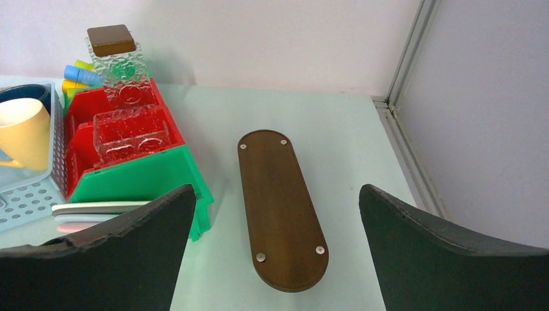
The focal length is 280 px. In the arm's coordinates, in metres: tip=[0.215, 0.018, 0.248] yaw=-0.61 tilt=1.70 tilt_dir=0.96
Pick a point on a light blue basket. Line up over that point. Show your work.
Light blue basket: at (33, 190)
Going straight down, the gripper lands: below the image
Error right in the image ≈ -0.331 m
Error up in the image ≈ 0.146 m
Image right, in the arm's axes = (cos(yaw), sin(yaw)) = (cos(-0.61), sin(-0.61)) = (0.820, -0.573)
Image up, in the arm's axes = (-sin(yaw), cos(yaw)) = (0.573, 0.820)
Move = error right * image right + error up * image up = -0.331 * (0.820, -0.573) + 0.146 * (0.573, 0.820) = (-0.188, 0.309) m
Goal = tip + move = (0.215, 0.018) + (-0.188, 0.309) = (0.027, 0.327) m
Distance to move = sqrt((-0.188)^2 + 0.309^2) = 0.362 m
Lined up to begin with (within 0.02 m)? 0.362 >= 0.02, so no
